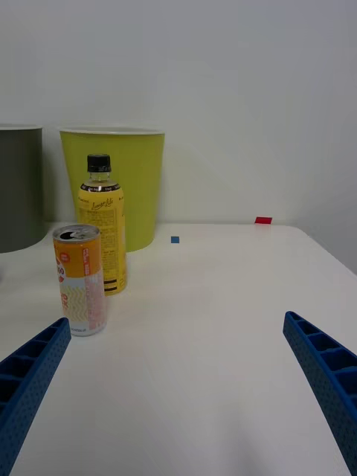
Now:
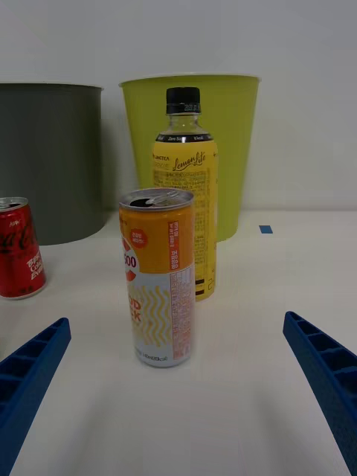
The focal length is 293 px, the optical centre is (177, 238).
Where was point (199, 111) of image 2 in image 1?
[109, 170]
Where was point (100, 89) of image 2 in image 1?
[41, 129]
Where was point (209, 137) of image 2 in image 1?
[116, 187]
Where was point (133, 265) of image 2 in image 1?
[62, 273]
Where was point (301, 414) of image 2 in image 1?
[161, 355]
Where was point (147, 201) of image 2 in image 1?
[71, 234]
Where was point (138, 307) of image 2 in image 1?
[66, 298]
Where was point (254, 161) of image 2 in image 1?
[170, 185]
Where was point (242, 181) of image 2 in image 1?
[154, 204]
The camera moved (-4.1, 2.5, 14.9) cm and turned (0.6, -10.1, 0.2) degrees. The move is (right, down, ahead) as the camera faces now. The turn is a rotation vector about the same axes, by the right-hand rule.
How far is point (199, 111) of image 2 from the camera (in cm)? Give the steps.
Match in image 1: (109, 170)
Lens distortion: small
Corrected for the turn = (109, 170) rotated by (-0.6, 10.1, -0.2) degrees = (162, 175)
Disparity in y = 175 − 111 = 64 px
Pixels from centre = 175 − 238 = -63 px
Depth = (focal length × move down − pixels from centre × move ahead) ÷ disparity = (293 × 2.5 − (-63) × 14.9) ÷ 64 = (732.5 − (-938.7)) ÷ 64 = 1671.2 ÷ 64 = 26.1 cm
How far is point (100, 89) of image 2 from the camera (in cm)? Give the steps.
Match in image 1: (41, 129)
Lens distortion: small
Corrected for the turn = (41, 129) rotated by (-0.6, 10.1, -0.2) degrees = (100, 139)
Disparity in y = 139 − 89 = 50 px
Pixels from centre = 139 − 238 = -99 px
Depth = (focal length × move down − pixels from centre × move ahead) ÷ disparity = (293 × 2.5 − (-99) × 14.9) ÷ 50 = (732.5 − (-1475.1)) ÷ 50 = 2207.6 ÷ 50 = 44.2 cm
